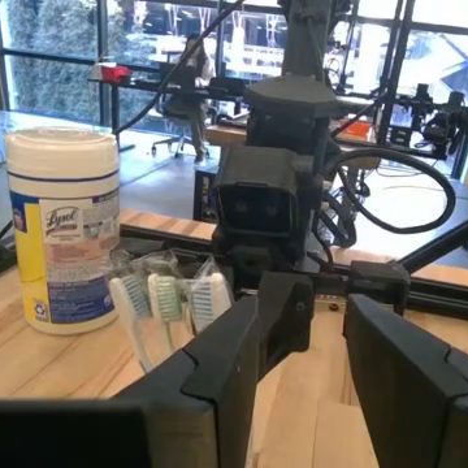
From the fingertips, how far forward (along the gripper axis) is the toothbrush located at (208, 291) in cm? 8.9cm
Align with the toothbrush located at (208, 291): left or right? left
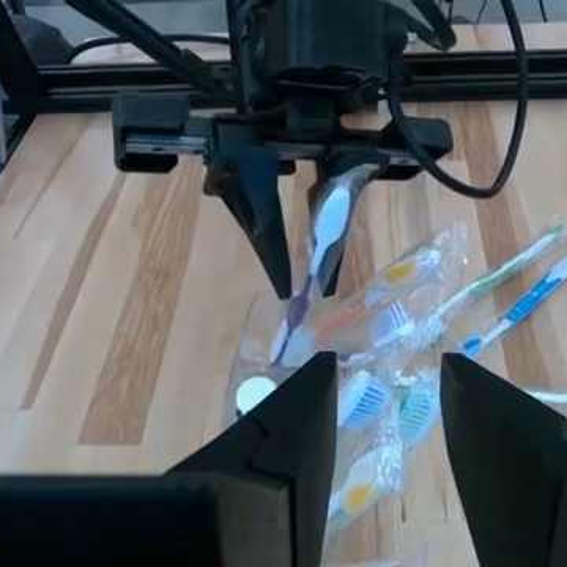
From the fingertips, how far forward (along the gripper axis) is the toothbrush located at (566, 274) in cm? 30.0cm
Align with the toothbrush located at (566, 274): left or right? right
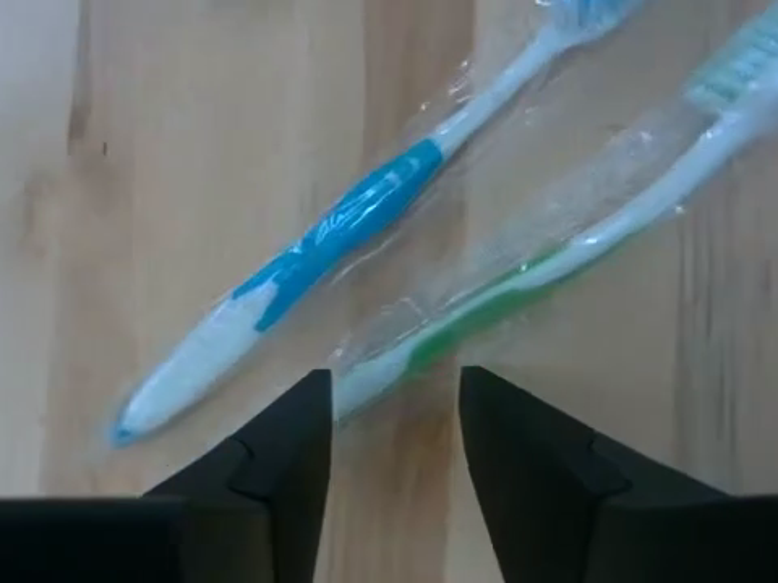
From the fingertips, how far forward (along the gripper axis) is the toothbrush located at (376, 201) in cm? 2.5cm
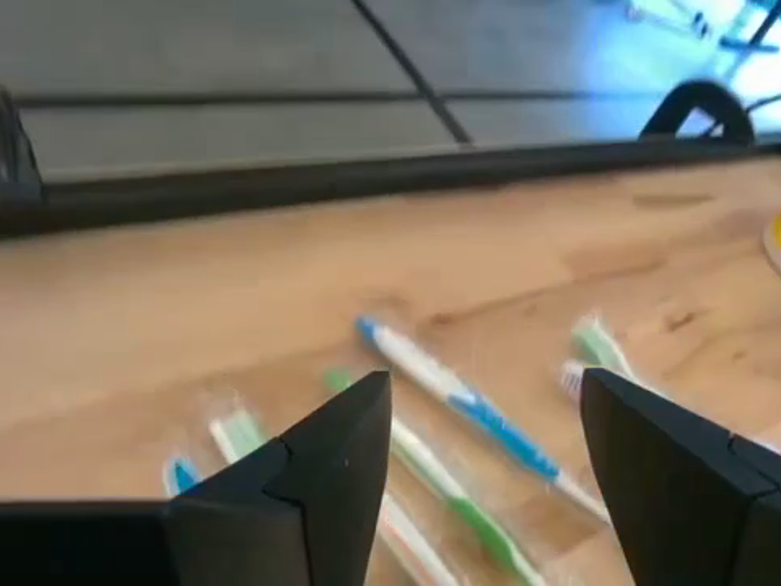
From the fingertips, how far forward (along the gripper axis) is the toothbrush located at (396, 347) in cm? 14.0cm
